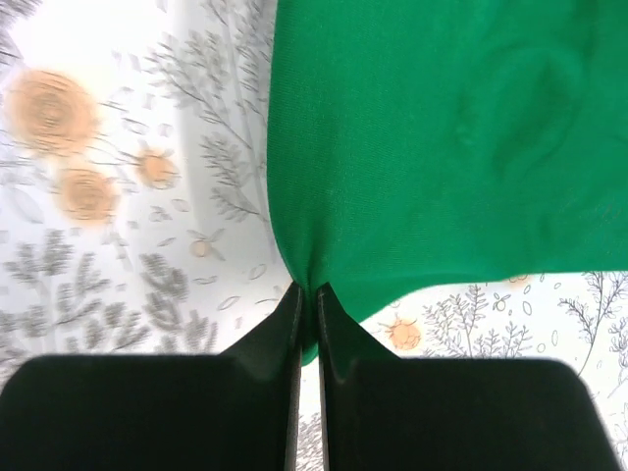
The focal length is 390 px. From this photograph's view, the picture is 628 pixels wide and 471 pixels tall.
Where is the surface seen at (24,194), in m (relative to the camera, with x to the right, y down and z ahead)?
(-0.149, -0.023, 0.196)

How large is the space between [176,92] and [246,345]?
0.157m

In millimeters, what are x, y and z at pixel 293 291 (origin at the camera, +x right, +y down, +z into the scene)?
(-7, 18, 131)

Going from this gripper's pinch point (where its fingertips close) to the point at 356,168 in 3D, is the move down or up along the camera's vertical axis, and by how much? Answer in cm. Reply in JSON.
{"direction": "up", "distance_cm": 5.6}

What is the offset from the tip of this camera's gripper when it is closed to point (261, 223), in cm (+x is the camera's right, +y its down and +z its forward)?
(-2.8, -2.8, 6.5)

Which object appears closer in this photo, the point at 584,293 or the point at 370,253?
the point at 370,253

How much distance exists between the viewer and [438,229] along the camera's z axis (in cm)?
22.0

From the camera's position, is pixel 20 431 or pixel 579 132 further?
pixel 579 132

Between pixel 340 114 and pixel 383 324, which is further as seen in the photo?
pixel 383 324

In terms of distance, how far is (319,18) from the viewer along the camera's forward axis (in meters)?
0.178

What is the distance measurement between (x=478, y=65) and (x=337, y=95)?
0.272 feet

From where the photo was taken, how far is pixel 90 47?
0.186 m

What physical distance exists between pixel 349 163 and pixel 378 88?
1.57 inches

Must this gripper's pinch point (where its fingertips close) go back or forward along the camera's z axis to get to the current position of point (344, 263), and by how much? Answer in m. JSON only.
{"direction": "forward", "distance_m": 0.060}

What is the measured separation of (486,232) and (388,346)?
9.1 centimetres

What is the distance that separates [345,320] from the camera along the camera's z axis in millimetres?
103

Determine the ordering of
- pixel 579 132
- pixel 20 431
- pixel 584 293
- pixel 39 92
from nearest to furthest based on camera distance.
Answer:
pixel 20 431 < pixel 39 92 < pixel 579 132 < pixel 584 293

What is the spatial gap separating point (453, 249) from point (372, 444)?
0.209m

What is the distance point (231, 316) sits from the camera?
223mm

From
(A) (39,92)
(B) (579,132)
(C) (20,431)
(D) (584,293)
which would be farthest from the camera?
(D) (584,293)

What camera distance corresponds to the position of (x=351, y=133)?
0.638ft

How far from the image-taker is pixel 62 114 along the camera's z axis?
0.625 feet

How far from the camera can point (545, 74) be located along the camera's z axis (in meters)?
0.212

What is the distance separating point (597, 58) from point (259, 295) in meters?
0.231

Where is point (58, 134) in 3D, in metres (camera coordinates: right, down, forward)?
(-0.129, -0.053, 0.192)

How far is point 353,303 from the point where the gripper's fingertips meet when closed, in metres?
0.081

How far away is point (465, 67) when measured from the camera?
20.5cm
